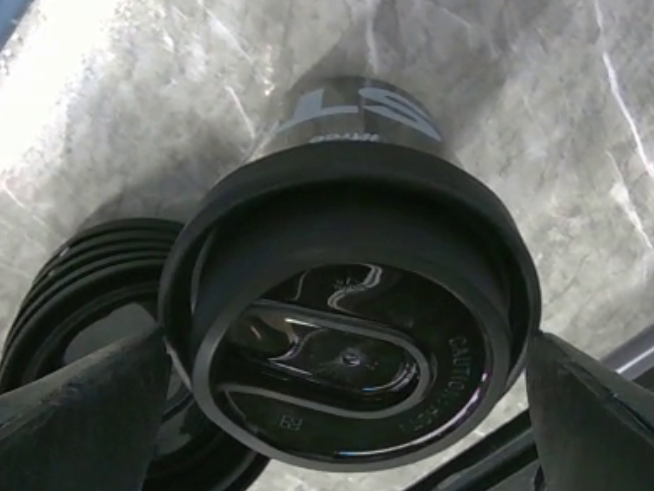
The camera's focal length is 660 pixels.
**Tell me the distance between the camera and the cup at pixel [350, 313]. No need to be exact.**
14 cm.

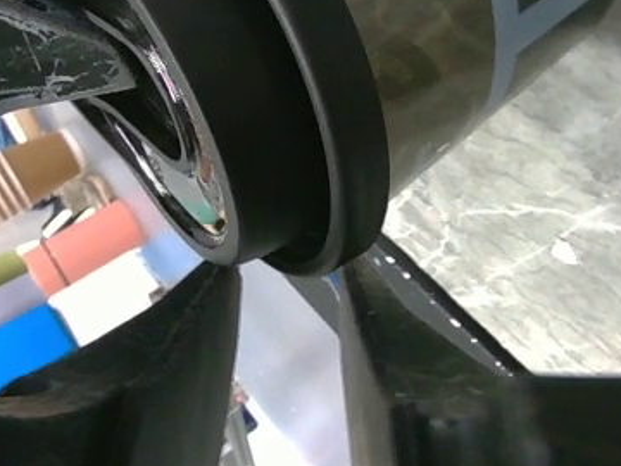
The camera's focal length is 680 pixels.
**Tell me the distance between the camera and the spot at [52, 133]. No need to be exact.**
93 cm.

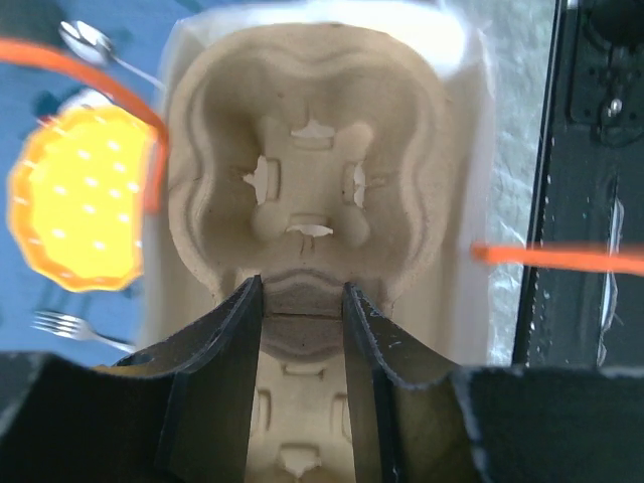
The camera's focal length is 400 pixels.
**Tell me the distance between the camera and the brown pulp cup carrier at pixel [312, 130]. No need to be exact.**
17 cm.

